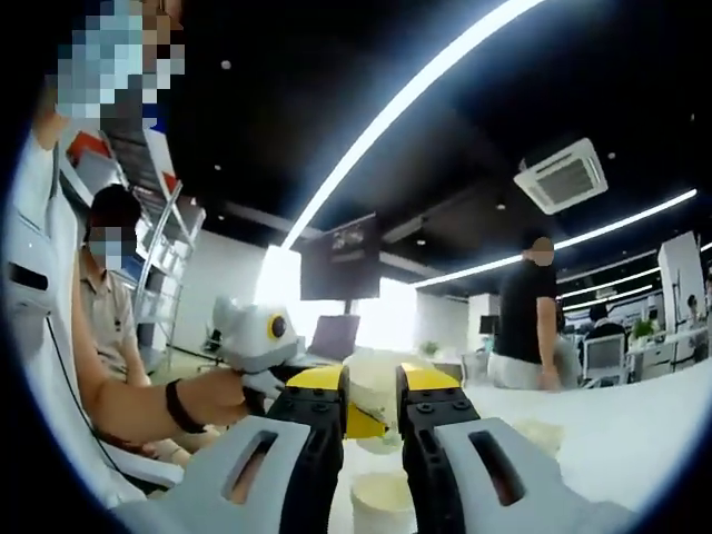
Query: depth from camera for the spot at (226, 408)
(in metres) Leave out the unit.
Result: 0.19
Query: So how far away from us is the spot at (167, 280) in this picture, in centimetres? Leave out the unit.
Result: 282
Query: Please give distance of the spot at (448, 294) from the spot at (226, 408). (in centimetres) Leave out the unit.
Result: 658
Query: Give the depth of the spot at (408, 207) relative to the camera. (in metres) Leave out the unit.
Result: 3.32
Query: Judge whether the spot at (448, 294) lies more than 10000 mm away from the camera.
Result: Nope.
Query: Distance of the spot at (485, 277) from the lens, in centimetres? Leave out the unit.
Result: 517
